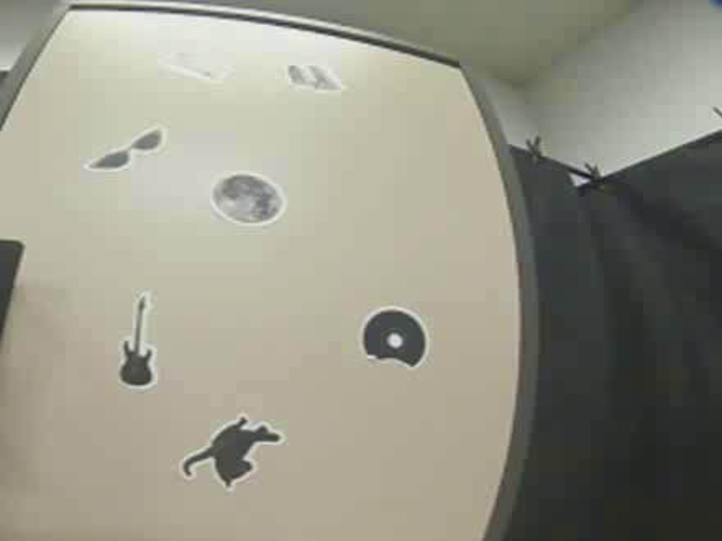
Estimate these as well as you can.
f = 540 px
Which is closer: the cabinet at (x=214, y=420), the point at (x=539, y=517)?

the cabinet at (x=214, y=420)

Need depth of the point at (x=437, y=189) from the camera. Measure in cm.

37.6 cm

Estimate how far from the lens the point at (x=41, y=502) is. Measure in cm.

20.8 cm

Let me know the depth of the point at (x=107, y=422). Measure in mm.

238 mm

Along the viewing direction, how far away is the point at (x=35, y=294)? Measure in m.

0.248 m

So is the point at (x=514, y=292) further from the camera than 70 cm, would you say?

no

